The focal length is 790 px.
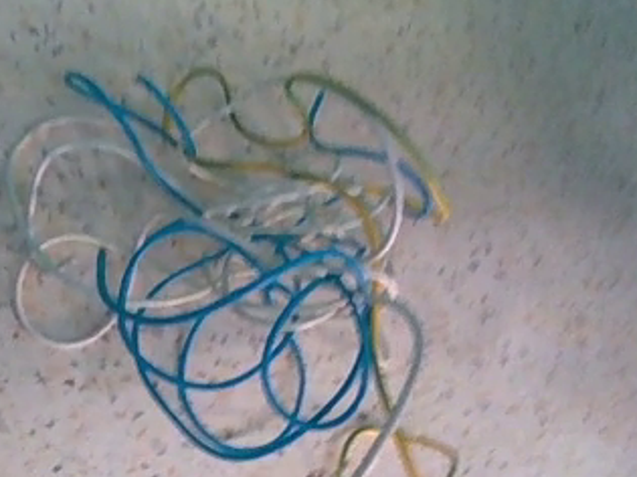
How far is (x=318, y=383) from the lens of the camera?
0.238 m

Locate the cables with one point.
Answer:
[239, 271]

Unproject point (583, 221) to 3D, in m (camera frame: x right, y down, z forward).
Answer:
(0.105, -0.007, 0.314)

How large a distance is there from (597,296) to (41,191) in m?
0.212

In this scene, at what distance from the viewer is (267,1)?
0.849 ft

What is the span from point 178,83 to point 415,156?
0.088 metres

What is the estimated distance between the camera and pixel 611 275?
12.43 inches

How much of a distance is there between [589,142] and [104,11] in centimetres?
20.1

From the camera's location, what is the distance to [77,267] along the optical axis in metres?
0.209

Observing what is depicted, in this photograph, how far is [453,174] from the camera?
28.4cm

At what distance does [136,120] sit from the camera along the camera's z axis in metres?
0.226

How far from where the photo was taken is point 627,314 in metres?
0.316

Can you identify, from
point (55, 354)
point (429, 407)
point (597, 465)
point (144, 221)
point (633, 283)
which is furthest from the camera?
point (633, 283)

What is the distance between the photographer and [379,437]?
239mm

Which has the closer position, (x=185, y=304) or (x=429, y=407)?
(x=185, y=304)

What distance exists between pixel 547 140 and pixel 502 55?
38 mm

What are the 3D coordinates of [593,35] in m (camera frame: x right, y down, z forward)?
(0.119, -0.088, 0.342)

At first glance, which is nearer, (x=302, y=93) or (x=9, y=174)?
(x=9, y=174)
